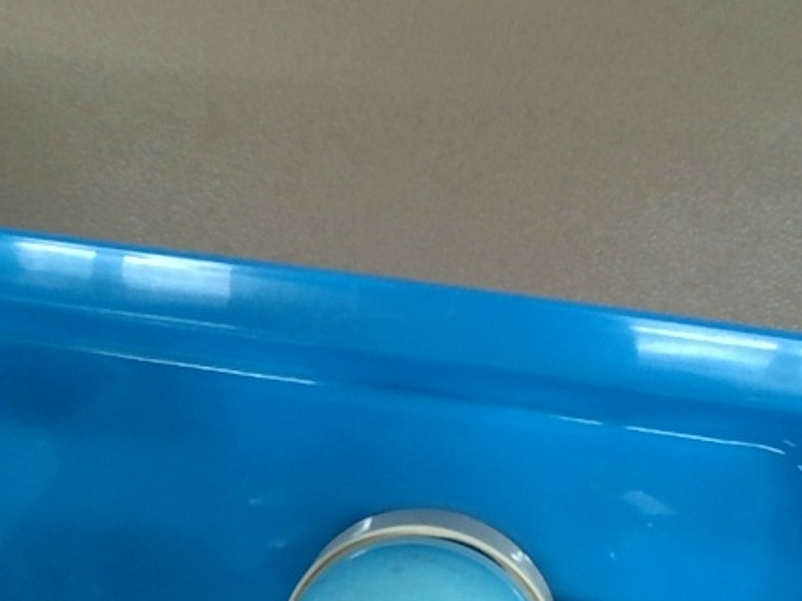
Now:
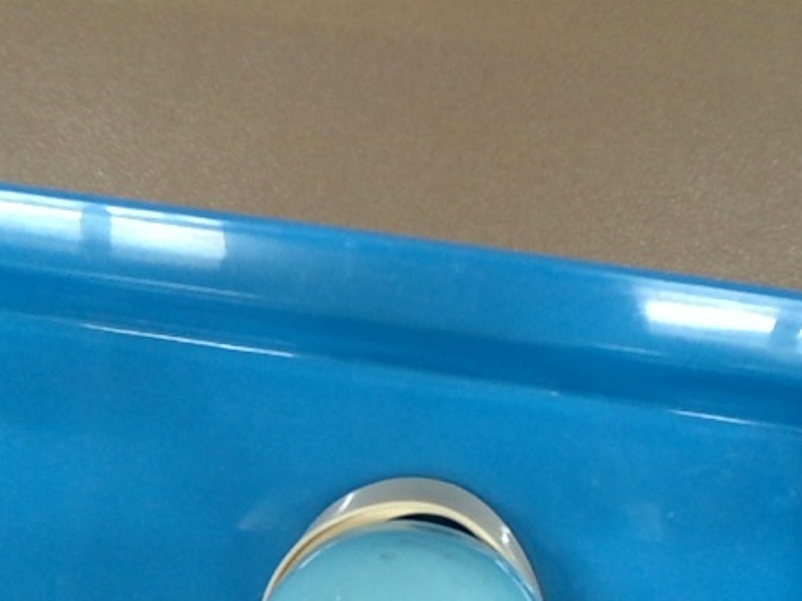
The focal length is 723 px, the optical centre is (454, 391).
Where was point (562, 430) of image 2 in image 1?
[551, 448]
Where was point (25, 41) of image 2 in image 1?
[65, 102]
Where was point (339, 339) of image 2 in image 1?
[348, 367]
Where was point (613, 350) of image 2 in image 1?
[591, 379]
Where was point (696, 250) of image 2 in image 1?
[670, 284]
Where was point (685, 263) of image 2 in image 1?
[660, 296]
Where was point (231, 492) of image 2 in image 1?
[251, 505]
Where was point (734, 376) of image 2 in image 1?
[699, 401]
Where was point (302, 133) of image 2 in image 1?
[314, 181]
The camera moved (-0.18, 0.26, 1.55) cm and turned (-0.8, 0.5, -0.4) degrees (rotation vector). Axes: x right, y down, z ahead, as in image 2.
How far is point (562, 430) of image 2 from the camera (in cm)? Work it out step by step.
Same point in image 1: (551, 448)
Lens distortion: small
With the camera's turn undone = (551, 448) rotated by (0.8, -0.5, 0.4) degrees = (544, 438)
Parallax in x = 544 - 562 = -18 px
Pixels from centre = 544 - 454 = 90 px
Depth = (focal length * move right - pixels from centre * move ahead) / parallax = (723 * (-0.18) - 90 * 1.55) / (-18) = (-130.14 - 139.5) / (-18) = -269.64 / (-18) = 15.0 cm
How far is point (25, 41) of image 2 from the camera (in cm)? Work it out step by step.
Same point in image 1: (65, 102)
Lens distortion: small
With the camera's turn undone = (65, 102) rotated by (0.8, -0.5, 0.4) degrees = (57, 86)
Parallax in y = 86 - 41 = 45 px
Pixels from centre = 86 - 391 = -305 px
Depth = (focal length * move down - pixels from centre * move ahead) / parallax = (723 * 0.26 - (-305) * 1.55) / 45 = (187.98 - (-472.75)) / 45 = 660.73 / 45 = 14.7 cm
